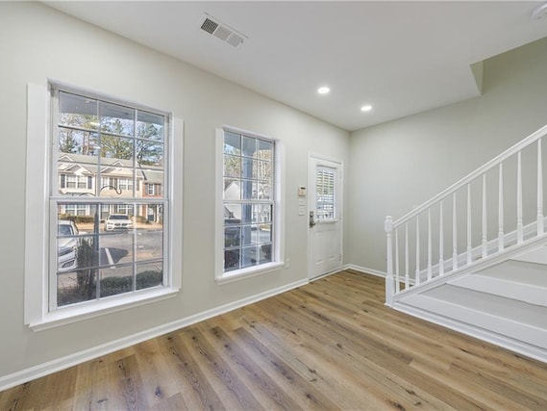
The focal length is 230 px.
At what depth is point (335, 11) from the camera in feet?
5.60

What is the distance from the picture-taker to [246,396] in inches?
59.8

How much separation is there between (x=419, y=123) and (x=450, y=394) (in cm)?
350

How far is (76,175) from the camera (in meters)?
1.91

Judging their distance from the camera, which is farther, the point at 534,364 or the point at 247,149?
the point at 247,149

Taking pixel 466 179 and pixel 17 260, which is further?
pixel 466 179

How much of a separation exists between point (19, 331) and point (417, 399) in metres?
2.80

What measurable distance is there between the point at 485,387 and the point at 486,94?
11.0ft

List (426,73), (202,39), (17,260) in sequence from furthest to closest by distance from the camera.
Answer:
(426,73)
(202,39)
(17,260)

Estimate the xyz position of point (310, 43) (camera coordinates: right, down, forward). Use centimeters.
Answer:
(34, -148, 206)

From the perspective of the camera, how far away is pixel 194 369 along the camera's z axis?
1764 millimetres

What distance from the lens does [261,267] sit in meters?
3.06

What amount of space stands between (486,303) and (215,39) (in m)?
3.52

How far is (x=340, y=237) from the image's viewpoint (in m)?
4.33

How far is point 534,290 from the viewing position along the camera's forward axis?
1.86 meters

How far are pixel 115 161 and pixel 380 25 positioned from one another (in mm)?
2570

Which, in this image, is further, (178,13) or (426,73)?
(426,73)

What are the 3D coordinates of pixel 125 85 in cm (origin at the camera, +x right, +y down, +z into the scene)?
(-134, -109, 205)

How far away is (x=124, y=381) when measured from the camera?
1644mm

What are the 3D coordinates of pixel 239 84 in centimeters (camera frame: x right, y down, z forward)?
(-41, -150, 279)

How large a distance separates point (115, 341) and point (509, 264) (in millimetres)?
3569

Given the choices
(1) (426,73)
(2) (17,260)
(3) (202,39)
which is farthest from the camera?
(1) (426,73)

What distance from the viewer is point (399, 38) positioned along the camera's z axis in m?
1.98
